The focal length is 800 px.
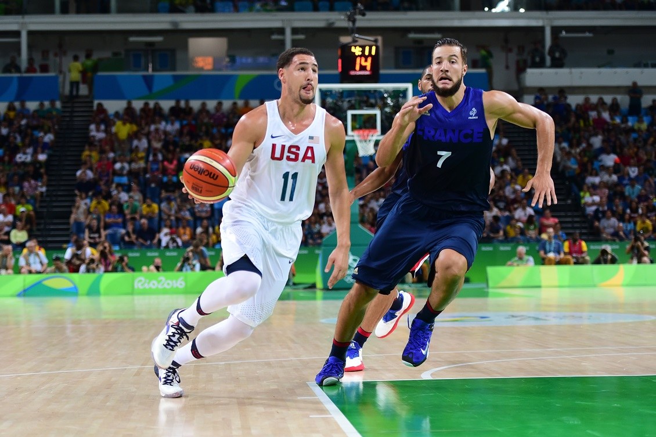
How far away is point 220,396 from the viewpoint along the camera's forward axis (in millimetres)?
5730

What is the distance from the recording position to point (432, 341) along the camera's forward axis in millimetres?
8852

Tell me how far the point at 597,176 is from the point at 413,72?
25.3 feet

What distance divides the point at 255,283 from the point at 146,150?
21212 millimetres

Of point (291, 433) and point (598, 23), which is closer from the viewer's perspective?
point (291, 433)

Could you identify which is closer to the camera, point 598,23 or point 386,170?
point 386,170

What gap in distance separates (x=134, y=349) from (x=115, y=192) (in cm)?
1492

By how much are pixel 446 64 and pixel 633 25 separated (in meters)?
27.4

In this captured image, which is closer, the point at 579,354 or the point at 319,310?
the point at 579,354

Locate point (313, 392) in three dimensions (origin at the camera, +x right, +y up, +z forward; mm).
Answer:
(-107, -1260, 5816)

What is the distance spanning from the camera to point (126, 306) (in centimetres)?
1512

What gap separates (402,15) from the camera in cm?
2967

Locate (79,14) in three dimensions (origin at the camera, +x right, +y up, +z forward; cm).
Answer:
(-910, 747, 2939)

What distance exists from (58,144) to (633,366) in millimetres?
23897

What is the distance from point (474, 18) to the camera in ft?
97.5

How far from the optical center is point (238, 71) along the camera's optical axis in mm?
29172

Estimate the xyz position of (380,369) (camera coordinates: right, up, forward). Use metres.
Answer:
(0.45, -1.30, 6.93)

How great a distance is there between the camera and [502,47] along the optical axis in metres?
33.2

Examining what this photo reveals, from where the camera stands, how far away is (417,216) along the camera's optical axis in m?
6.18

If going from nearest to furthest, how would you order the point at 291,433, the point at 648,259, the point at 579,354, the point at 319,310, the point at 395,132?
the point at 291,433, the point at 395,132, the point at 579,354, the point at 319,310, the point at 648,259

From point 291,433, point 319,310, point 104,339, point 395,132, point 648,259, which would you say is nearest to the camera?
point 291,433

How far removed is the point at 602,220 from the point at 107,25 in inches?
729

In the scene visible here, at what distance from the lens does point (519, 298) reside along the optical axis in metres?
15.7
